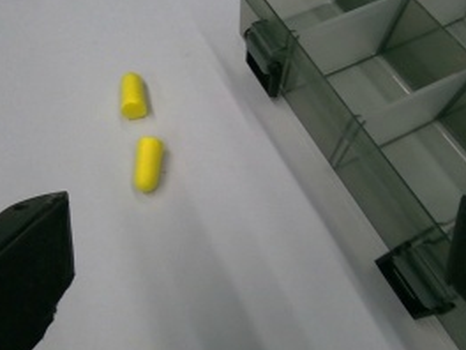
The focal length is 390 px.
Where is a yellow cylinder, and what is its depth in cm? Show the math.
Position in the image: (149, 156)
Opposite edges: (145, 192), (151, 137)
Size in the image = sqrt((151 - 145)**2 + (192 - 137)**2) = 55 px
Actual size ~ 2.5 cm
Depth = focal length * actual size / size in the image = 390 * 2.5 / 55 = 17.7 cm
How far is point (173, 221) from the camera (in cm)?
17.4
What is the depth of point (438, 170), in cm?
18.2
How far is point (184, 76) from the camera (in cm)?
20.9
